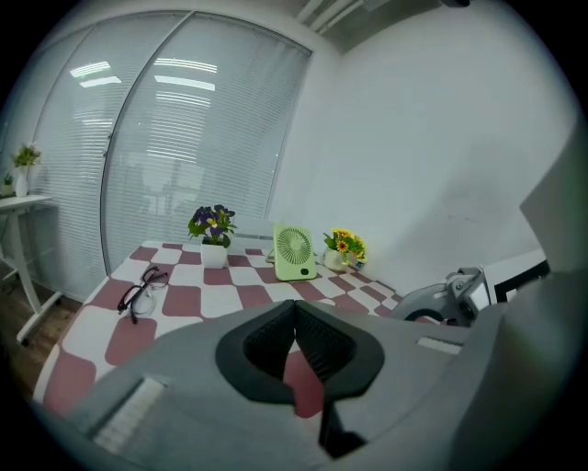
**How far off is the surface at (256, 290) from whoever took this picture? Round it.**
Roughly 29 centimetres

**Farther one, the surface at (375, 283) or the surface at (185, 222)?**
The surface at (185, 222)

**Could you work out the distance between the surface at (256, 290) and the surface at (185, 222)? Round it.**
Roughly 69 centimetres

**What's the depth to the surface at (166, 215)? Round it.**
Roughly 62 centimetres

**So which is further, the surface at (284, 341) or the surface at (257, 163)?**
The surface at (257, 163)

